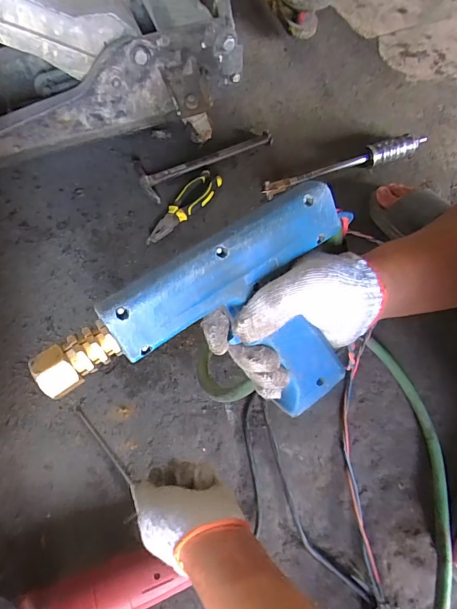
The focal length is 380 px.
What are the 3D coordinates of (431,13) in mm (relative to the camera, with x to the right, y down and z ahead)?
(547, -785, 1021)

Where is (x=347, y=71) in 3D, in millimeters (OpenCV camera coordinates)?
(297, -585, 947)

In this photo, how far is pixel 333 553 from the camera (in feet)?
1.691

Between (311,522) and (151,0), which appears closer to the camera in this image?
(311,522)

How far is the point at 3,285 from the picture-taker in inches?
27.69

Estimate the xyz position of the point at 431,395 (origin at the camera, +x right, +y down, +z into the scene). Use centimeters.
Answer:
(32.6, 14.6, 60.8)

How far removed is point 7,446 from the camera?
0.563 m

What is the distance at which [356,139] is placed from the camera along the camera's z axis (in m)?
0.844

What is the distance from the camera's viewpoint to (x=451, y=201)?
76.7 cm

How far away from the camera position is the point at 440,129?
83.8 centimetres

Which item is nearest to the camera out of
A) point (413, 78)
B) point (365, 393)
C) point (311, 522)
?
point (311, 522)

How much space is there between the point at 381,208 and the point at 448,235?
0.403 metres

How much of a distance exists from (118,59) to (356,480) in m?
0.859

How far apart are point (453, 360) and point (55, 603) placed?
2.127 feet

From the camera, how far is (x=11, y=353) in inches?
25.05

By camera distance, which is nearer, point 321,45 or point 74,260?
point 74,260

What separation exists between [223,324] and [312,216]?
9.5cm

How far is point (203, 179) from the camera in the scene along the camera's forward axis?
2.574ft

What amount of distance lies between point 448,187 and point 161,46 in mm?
645

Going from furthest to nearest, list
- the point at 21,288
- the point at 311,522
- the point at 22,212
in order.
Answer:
the point at 22,212, the point at 21,288, the point at 311,522

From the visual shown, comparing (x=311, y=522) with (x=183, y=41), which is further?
(x=183, y=41)

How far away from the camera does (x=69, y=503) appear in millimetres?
538

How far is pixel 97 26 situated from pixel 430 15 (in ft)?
2.925
